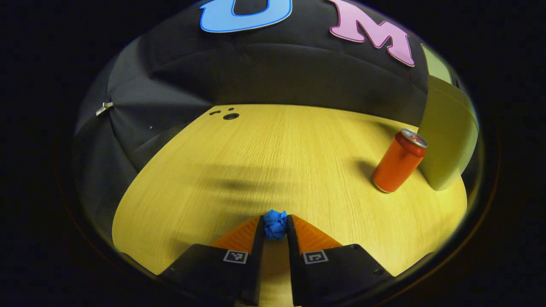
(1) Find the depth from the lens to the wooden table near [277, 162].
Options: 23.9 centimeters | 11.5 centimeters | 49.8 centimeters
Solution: 23.9 centimeters
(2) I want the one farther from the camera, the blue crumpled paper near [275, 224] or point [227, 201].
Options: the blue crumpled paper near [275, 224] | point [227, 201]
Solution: point [227, 201]
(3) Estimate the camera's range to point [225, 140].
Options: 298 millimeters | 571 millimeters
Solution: 298 millimeters
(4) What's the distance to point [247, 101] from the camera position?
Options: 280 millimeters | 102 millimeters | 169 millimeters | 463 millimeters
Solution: 463 millimeters
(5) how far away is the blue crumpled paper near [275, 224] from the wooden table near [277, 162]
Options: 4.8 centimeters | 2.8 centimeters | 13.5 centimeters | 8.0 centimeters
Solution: 13.5 centimeters
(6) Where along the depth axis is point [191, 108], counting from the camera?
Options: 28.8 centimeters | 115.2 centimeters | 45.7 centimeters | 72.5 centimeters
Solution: 45.7 centimeters
